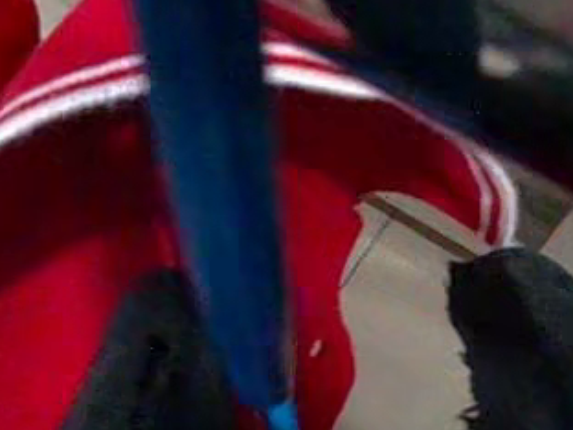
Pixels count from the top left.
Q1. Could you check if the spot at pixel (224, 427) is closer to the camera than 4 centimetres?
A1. nope

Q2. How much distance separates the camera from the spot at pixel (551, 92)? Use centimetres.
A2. 6 centimetres

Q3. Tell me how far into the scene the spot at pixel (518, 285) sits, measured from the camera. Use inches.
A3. 3 inches

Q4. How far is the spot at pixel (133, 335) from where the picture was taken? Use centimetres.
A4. 8 centimetres

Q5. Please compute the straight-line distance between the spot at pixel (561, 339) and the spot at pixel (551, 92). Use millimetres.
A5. 28 millimetres

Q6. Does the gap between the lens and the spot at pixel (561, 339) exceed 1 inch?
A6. yep

